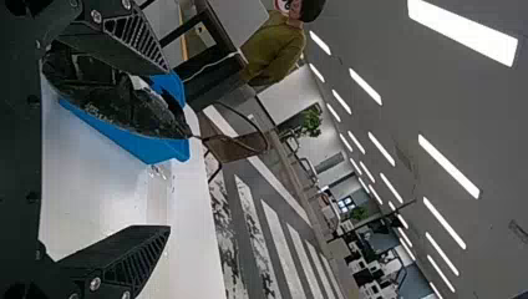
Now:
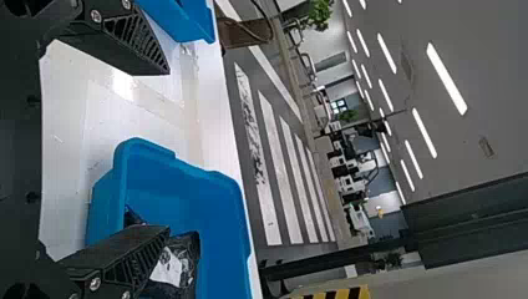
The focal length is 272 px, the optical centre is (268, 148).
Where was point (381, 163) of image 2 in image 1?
[407, 262]
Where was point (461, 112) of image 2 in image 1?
[475, 196]
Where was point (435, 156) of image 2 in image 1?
[464, 247]
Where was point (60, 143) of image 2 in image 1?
out of view
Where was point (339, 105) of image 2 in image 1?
[346, 203]
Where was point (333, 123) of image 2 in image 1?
[344, 223]
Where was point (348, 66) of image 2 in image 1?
[347, 165]
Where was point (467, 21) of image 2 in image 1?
[448, 112]
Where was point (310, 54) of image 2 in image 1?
[309, 158]
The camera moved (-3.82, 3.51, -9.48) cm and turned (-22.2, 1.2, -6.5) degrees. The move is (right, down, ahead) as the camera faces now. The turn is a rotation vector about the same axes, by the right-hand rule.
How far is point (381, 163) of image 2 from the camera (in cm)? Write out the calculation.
Same point in image 1: (407, 262)
Lens distortion: small
Without the rotation = (407, 262) rotated by (22.2, -1.2, 6.5) degrees = (382, 163)
Parallax in x = 382 - 381 = 1 px, too small to triangulate
Estimated depth ≈ 882.1 cm
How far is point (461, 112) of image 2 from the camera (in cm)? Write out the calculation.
Same point in image 1: (475, 196)
Lens distortion: small
Without the rotation = (475, 196) rotated by (22.2, -1.2, 6.5) degrees = (464, 112)
Parallax in x = 464 - 461 = 3 px, too small to triangulate
Estimated depth ≈ 401.6 cm
